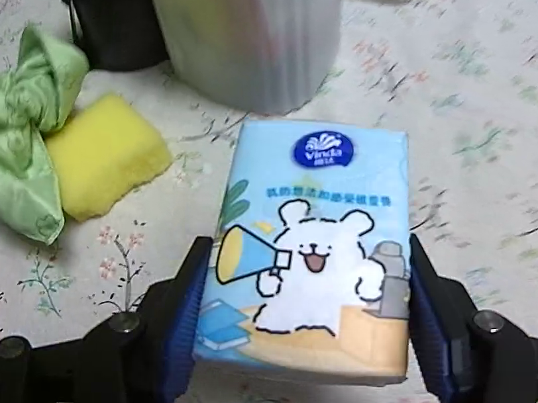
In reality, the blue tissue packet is 49 mm wide.
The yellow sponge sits 191 mm from the camera.
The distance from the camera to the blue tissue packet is 94 mm.
